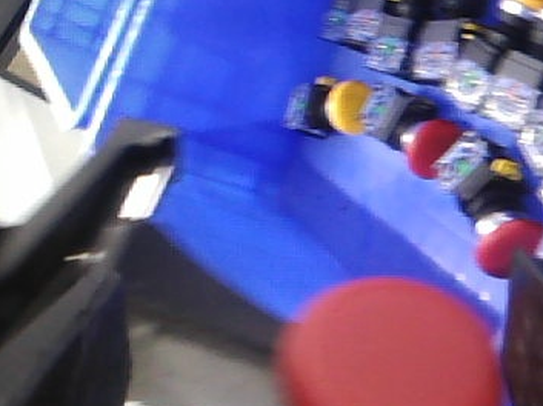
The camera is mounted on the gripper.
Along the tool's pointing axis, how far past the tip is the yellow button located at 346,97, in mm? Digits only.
373
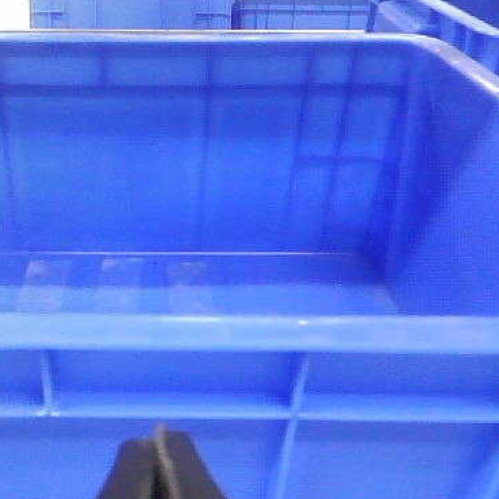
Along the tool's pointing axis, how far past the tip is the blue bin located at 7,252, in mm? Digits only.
363
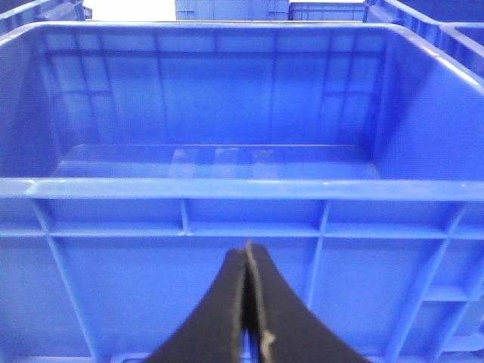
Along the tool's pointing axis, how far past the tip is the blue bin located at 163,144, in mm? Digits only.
364
